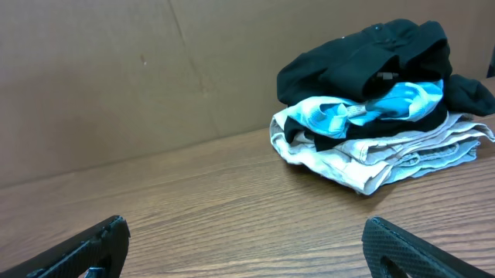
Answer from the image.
[request] How far ahead of the fingertips is the cloth at column 326, row 114, measured along the gripper's pointing direction?
[reply] approx. 23.9 cm
[request] how far left-right is the cloth at column 326, row 114 relative to the hand
[reply] 10.4 cm to the right
